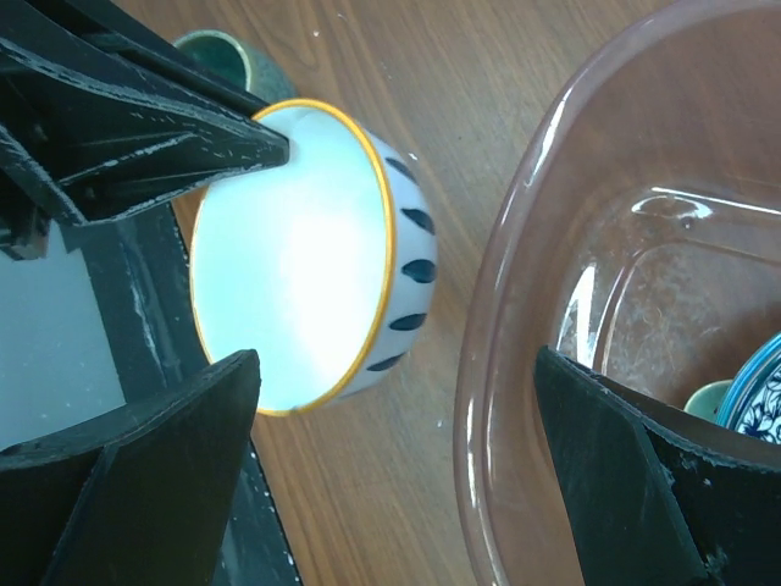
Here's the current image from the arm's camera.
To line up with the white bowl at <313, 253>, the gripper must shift left.
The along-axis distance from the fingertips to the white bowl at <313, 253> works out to 67 millimetres.
